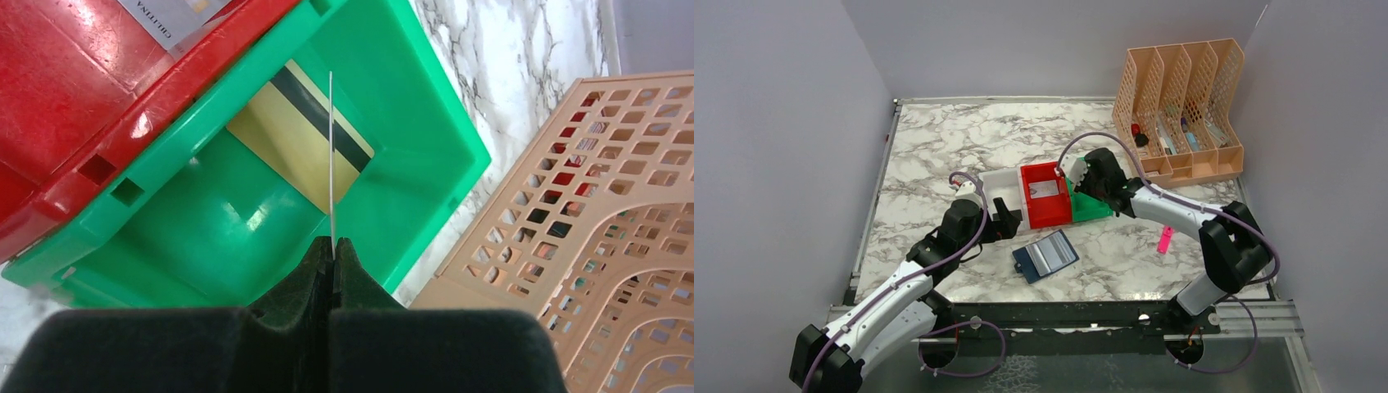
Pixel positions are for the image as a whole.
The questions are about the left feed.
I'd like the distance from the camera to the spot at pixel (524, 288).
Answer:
25.1 centimetres
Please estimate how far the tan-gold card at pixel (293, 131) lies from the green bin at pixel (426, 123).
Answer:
7.5 centimetres
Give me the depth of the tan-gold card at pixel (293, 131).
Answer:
20.7 centimetres
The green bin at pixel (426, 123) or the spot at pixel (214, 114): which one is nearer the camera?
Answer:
the spot at pixel (214, 114)
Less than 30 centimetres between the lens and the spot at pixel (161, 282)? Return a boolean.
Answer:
true
